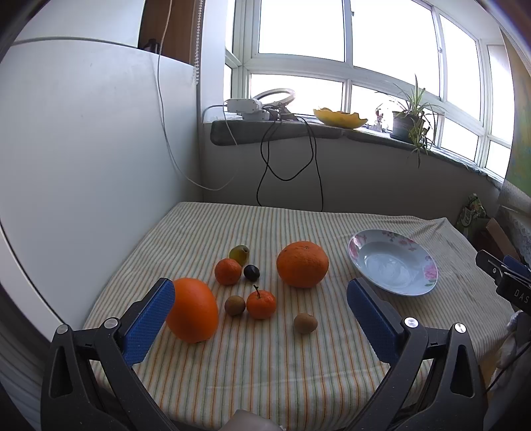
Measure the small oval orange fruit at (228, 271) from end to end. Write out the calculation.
Actual span: about 3.8 cm
Endpoints: (214, 271), (241, 271)
Apparent span = 241 - 214 = 27 px
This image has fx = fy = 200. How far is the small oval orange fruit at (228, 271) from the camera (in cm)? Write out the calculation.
Distance = focal length * actual span / apparent span = 200 * 3.8 / 27 = 28.1 cm
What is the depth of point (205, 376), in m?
0.163
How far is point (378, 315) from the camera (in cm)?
6.8
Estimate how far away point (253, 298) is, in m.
0.233
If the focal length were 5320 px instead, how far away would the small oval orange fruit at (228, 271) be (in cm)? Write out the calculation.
Distance = focal length * actual span / apparent span = 5320 * 3.8 / 27 = 748.7 cm
